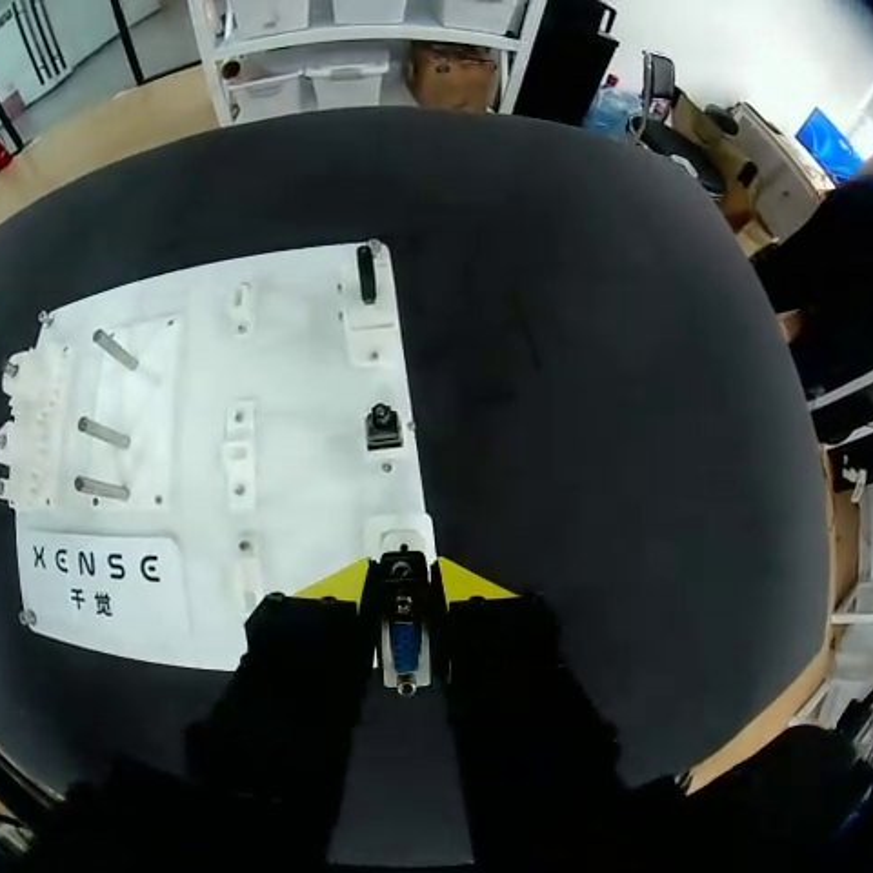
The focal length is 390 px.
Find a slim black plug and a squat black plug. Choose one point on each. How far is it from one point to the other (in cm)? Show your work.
Slim black plug: at (370, 275), depth ≈ 18.2 cm
Squat black plug: at (384, 426), depth ≈ 18.2 cm
Offset across the image ≈ 7.6 cm
Depth offset = 18.2 - 18.2 = 0.0 cm
Distance = √(offset across the image² + depth offset²) = √(7.6² + 0.0²) = 7.6 cm
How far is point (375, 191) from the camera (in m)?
0.26
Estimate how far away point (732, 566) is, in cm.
20.0
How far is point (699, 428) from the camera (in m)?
0.23
